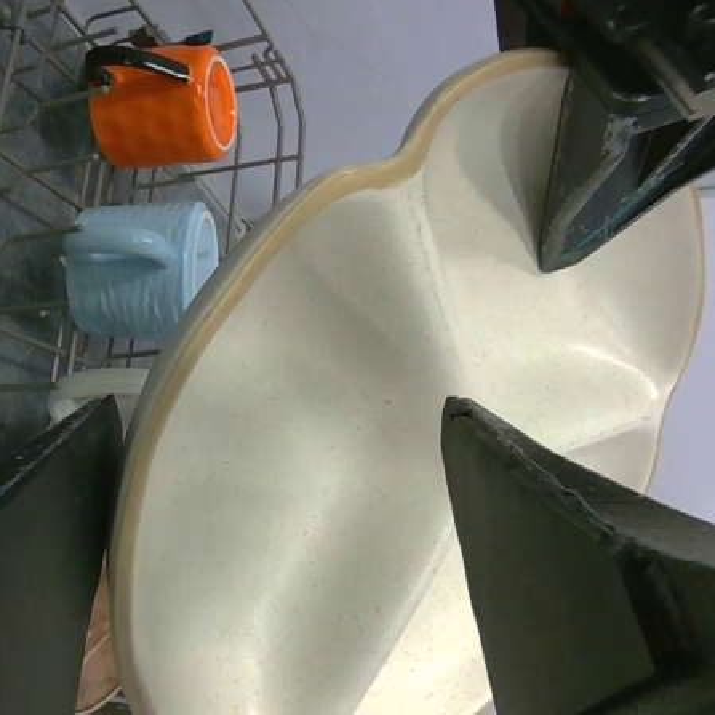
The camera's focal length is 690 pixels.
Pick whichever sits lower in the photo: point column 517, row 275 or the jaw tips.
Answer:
the jaw tips
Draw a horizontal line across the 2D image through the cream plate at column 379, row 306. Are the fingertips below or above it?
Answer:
below
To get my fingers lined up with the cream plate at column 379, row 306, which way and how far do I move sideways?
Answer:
2.1 cm to the right
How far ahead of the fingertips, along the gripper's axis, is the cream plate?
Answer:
1.6 cm
